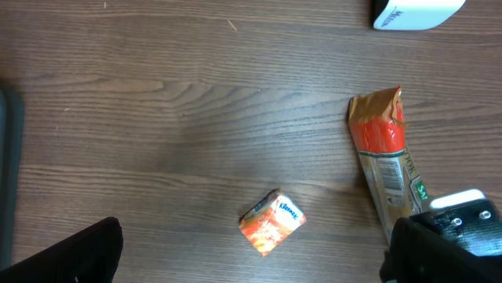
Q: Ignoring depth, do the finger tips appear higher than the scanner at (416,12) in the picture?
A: No.
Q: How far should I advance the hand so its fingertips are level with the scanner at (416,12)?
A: Along the gripper's pointing direction, the scanner at (416,12) lies ahead of the fingertips by 10.6 in.
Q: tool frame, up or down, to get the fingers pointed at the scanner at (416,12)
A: For pointing at the scanner at (416,12), the required vertical shift in the gripper's own frame is up.
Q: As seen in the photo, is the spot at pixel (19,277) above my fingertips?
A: No.
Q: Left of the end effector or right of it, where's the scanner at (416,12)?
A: For alignment with the scanner at (416,12), the direction of travel is right.
